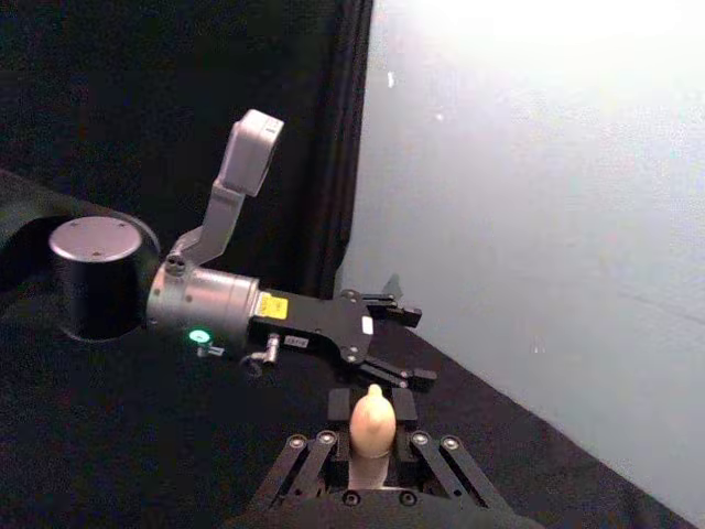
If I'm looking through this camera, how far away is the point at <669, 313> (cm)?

around 41.0 cm

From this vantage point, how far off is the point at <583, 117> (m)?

around 0.494 m

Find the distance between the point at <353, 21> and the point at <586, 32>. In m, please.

around 0.550 m

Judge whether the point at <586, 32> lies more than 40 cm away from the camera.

yep

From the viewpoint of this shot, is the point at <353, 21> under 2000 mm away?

yep

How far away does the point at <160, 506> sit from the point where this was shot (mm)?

around 314 mm

